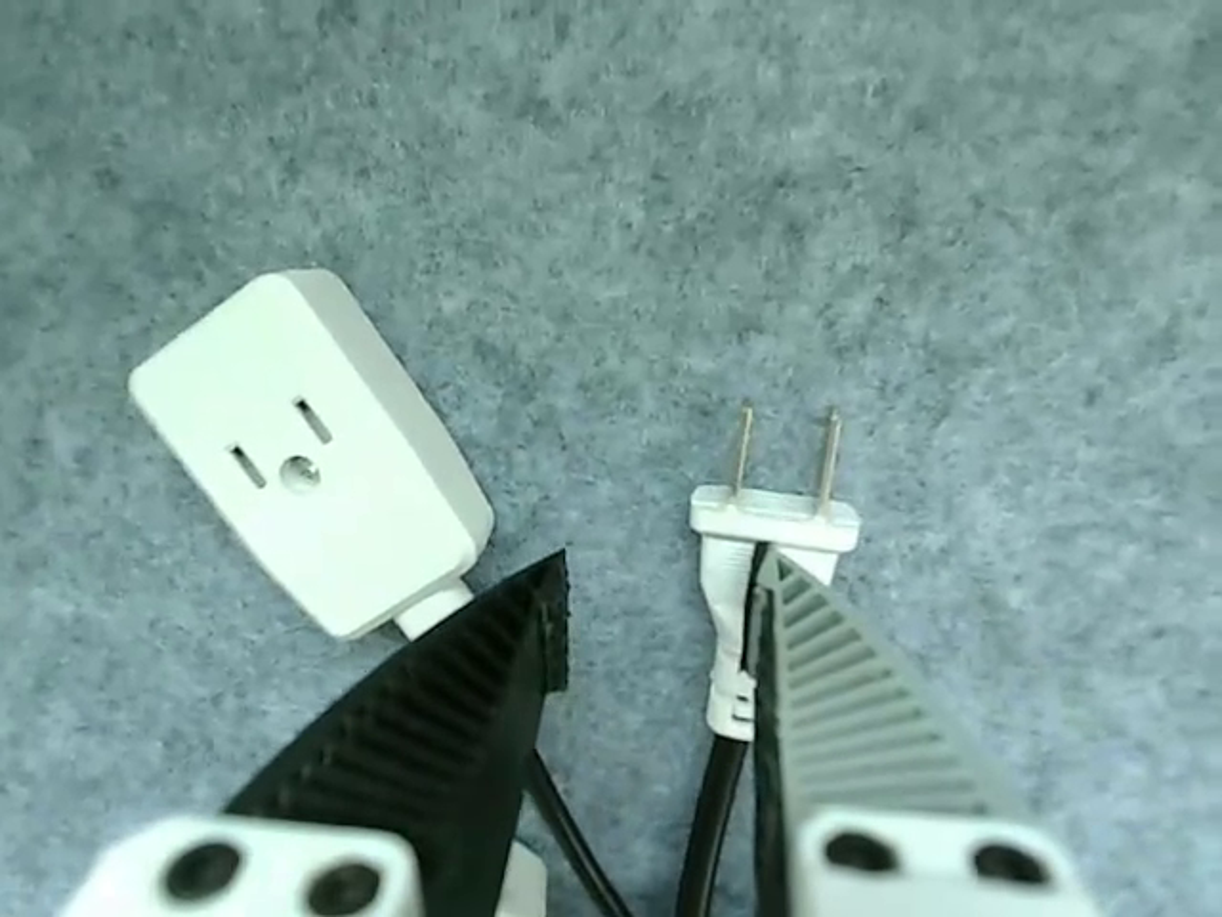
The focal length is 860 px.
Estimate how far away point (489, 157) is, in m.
0.130
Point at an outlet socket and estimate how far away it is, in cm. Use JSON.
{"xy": [308, 449], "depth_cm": 12.1}
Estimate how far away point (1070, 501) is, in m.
0.125
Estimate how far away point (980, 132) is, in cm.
12.2
